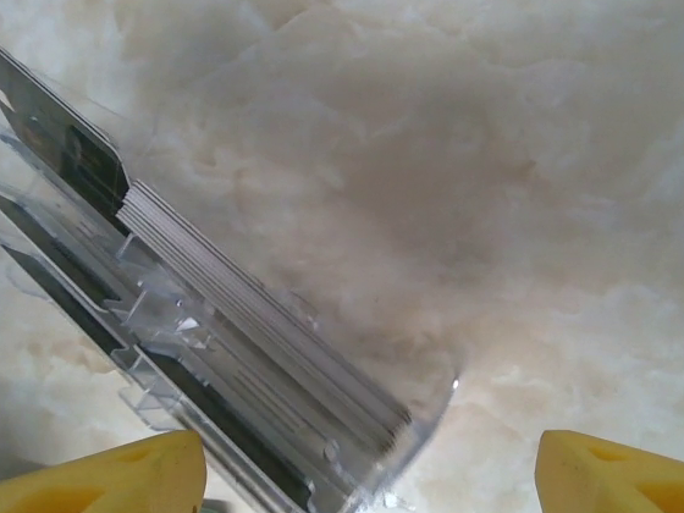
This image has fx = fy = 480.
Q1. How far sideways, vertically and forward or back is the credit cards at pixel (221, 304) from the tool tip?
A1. 3.3 centimeters left, 1.9 centimeters up and 2.5 centimeters forward, gripper frame.

